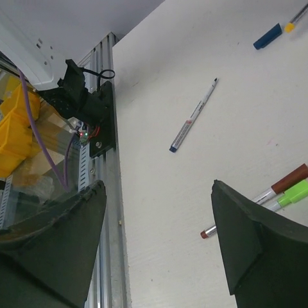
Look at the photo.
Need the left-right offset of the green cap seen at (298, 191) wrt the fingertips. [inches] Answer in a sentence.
The side-to-side move that centers the gripper on the green cap seen at (298, 191) is 5.5 in to the right.

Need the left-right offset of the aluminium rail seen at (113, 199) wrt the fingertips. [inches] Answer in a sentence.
The side-to-side move that centers the gripper on the aluminium rail seen at (113, 199) is 3.3 in to the left.

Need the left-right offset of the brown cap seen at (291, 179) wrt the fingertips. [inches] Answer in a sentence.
The side-to-side move that centers the gripper on the brown cap seen at (291, 179) is 5.4 in to the right.

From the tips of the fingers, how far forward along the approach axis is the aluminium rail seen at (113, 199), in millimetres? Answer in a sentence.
In the gripper's forward direction, the gap from the tips to the aluminium rail seen at (113, 199) measures 139 mm.

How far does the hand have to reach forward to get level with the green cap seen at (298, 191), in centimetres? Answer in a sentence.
Only counting the approach direction, the green cap seen at (298, 191) is forward of the fingertip plane by 5.0 cm.

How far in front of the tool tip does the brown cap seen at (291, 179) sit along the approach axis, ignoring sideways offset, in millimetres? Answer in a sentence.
Counting only the direction the gripper points, the brown cap seen at (291, 179) is ahead of the jaw tips by 65 mm.

